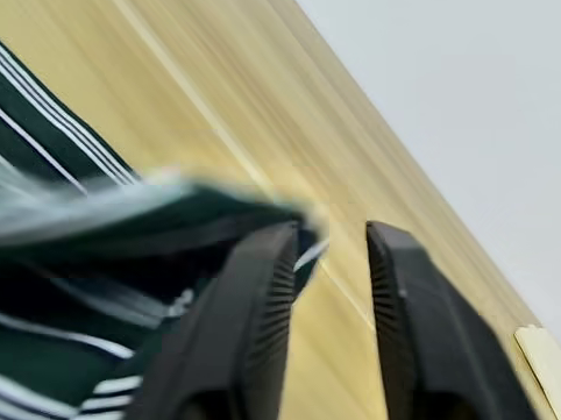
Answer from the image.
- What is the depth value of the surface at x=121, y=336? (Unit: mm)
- Around 123 mm.
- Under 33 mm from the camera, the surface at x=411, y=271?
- No.
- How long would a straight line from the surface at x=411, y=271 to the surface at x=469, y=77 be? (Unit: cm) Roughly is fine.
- About 45 cm, straight-line.
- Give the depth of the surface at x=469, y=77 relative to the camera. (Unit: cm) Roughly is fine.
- It's roughly 43 cm from the lens.
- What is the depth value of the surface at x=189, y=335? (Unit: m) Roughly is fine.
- Somewhere near 0.06 m.
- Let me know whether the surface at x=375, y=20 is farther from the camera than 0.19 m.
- Yes.
